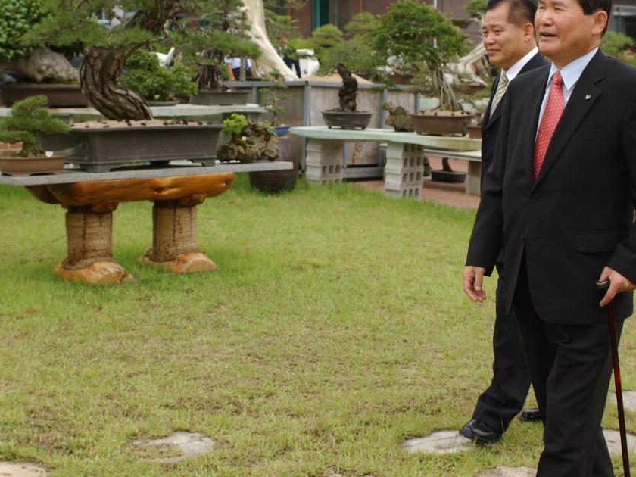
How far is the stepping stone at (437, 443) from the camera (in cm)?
394.5
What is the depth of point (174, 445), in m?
3.809
